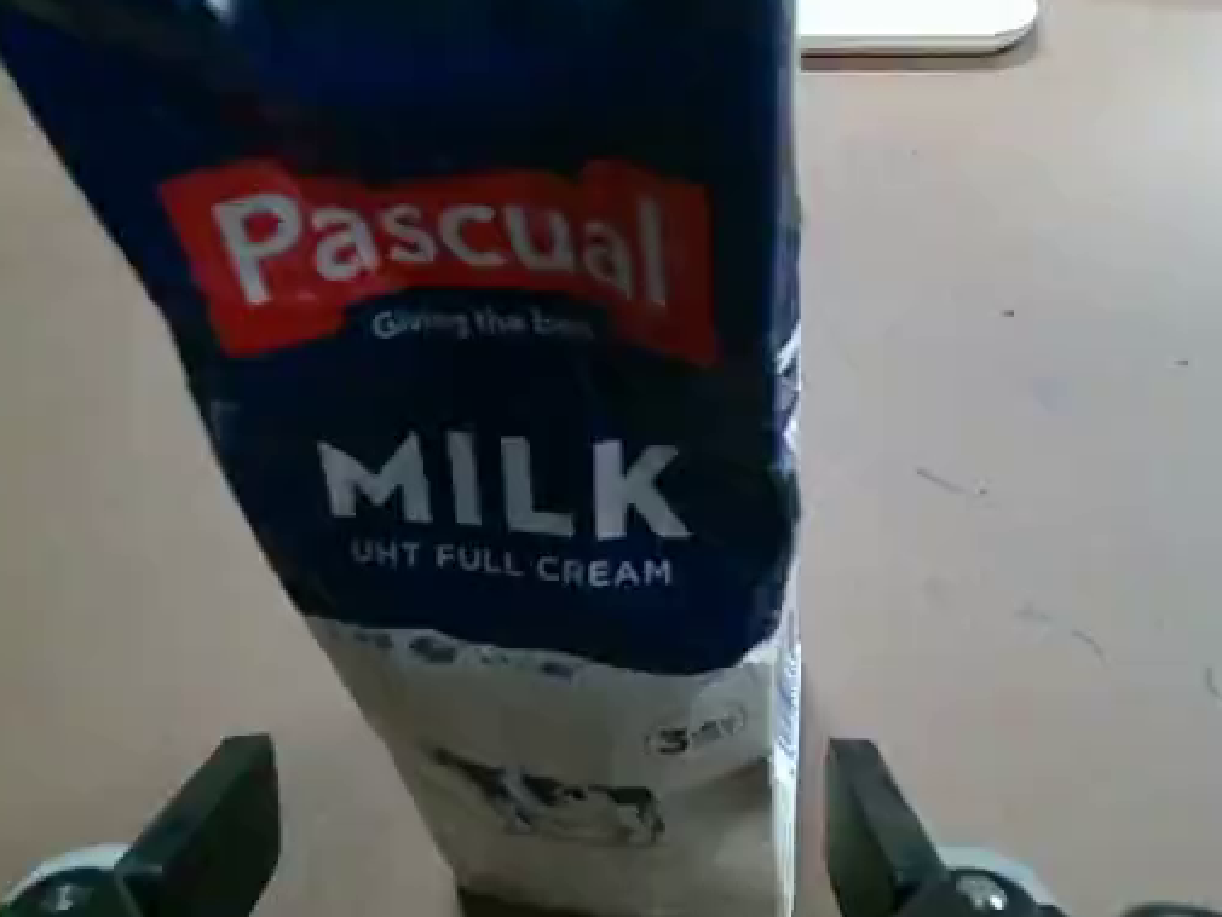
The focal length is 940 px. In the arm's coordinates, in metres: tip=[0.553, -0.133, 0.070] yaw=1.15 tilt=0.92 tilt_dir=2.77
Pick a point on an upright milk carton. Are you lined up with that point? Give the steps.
Upright milk carton: at (538, 390)
Going straight down, the gripper lands at: (559, 748)
Error right in the picture ≈ 0.009 m, ignoring height (the point only appears left of the landing spot because of the viewpoint)
Error up in the picture ≈ -0.003 m
Picture right, in the arm's axes = (cos(yaw), sin(yaw)) = (cos(1.15), sin(1.15)) = (0.408, 0.913)
Picture up, in the arm's axes = (-sin(yaw), cos(yaw)) = (-0.913, 0.408)
Move = error right × picture right + error up × picture up = 0.009 × (0.408, 0.913) + (-0.003) × (-0.913, 0.408) = (0.006, 0.007) m
Target = tip + move = (0.553, -0.133) + (0.006, 0.007) = (0.559, -0.126) m
Distance to move = √(0.006² + 0.007²) = 0.009 m
Lined up (within 0.02 m)? 0.009 < 0.02, so yes
